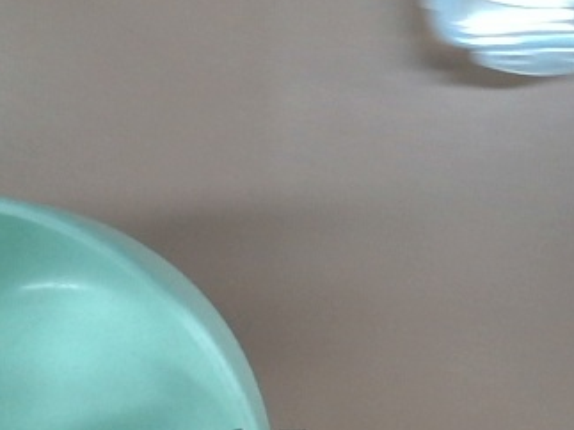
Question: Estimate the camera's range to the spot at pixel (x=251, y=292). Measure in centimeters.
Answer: Approx. 50.0 cm.

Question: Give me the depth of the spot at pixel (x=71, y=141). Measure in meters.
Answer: Approx. 0.500 m.

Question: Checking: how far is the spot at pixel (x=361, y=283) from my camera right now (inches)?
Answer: Approx. 19.3 in.

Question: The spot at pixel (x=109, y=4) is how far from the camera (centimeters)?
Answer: Approx. 48.5 cm.

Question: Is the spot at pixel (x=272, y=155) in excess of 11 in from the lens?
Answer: Yes.

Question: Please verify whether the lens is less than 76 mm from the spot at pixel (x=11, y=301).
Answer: No.

